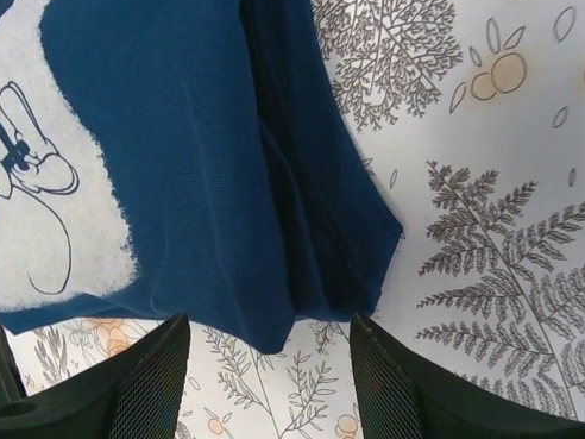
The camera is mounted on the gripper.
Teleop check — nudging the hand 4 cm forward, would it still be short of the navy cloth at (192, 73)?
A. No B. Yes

B

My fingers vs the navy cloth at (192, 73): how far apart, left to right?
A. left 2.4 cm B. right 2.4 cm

A

